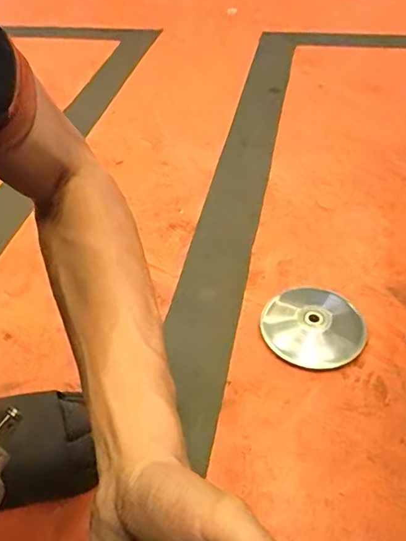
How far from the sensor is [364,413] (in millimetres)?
552

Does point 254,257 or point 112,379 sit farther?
point 254,257

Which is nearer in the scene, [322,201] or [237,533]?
[237,533]

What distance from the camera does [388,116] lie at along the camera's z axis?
1052 mm

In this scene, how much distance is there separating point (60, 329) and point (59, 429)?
0.606 ft

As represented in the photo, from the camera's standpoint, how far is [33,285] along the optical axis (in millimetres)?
712

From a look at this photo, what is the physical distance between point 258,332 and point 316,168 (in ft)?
1.459

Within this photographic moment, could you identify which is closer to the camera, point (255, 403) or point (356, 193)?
point (255, 403)

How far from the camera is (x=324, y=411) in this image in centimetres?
55.6

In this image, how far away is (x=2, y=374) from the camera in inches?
24.07

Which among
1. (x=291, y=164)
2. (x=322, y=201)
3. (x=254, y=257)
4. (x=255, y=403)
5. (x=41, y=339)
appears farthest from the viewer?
(x=291, y=164)

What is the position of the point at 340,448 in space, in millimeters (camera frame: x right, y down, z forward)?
(151, 196, 525)

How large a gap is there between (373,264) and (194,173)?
1.209 ft

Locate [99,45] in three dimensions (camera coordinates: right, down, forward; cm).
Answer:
(-29.2, -63.3, 135.5)

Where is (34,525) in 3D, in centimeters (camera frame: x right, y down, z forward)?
(-17.2, 26.0, 48.2)

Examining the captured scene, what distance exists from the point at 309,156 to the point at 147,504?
2.853 feet

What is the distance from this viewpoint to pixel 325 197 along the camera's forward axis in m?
0.853

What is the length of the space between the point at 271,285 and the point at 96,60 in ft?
3.313

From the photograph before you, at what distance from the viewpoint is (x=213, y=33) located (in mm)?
1628

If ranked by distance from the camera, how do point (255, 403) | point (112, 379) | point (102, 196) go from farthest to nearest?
point (255, 403) → point (102, 196) → point (112, 379)

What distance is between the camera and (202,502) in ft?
0.693

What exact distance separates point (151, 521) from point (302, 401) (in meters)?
0.377

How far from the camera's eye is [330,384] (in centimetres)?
57.9
